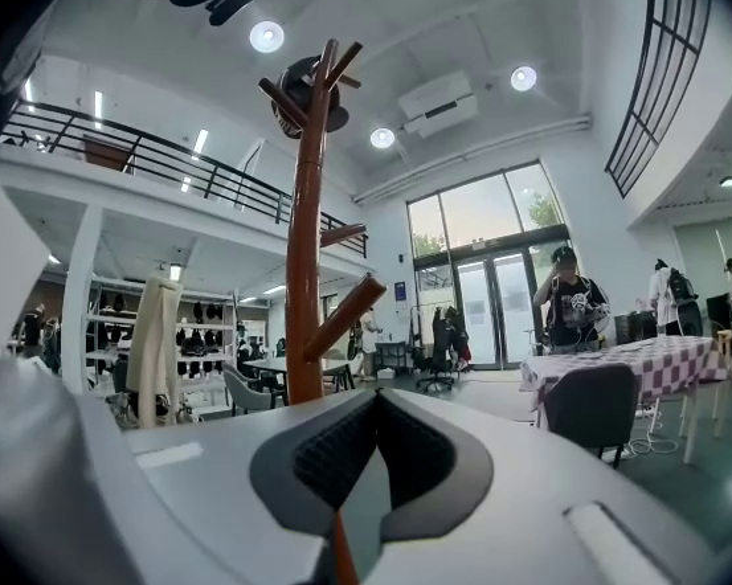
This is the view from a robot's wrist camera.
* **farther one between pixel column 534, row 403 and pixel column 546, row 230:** pixel column 546, row 230
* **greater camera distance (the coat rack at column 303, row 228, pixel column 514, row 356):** pixel column 514, row 356
